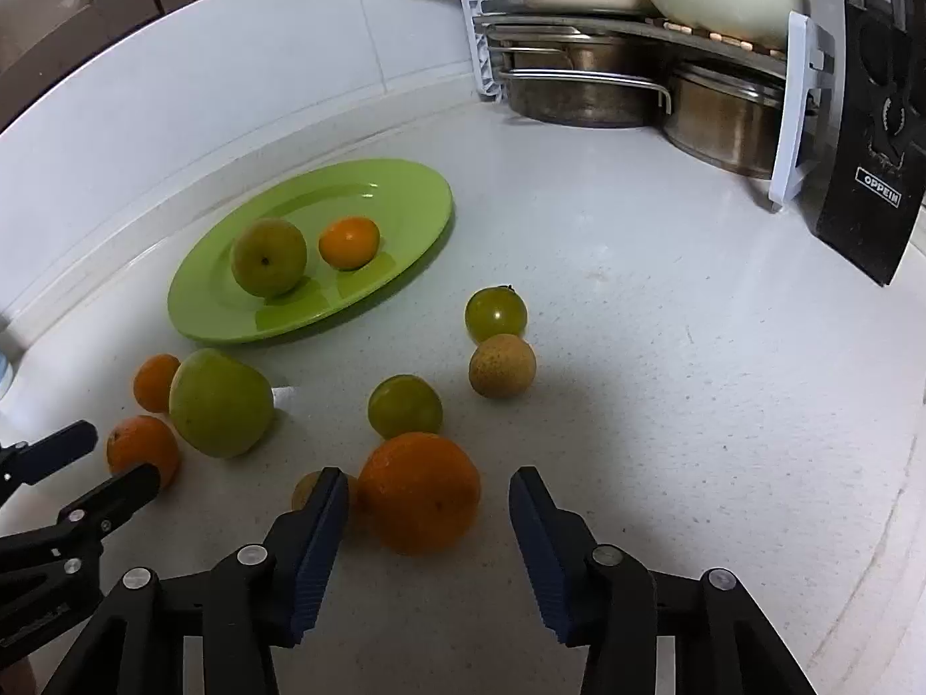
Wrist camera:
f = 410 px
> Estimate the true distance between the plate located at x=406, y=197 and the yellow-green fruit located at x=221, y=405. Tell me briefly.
Around 0.204 m.
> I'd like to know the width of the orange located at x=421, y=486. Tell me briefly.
Probably around 0.038 m.
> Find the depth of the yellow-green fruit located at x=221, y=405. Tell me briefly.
0.153 m.
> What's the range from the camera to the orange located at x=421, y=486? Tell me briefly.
Estimated at 0.118 m.
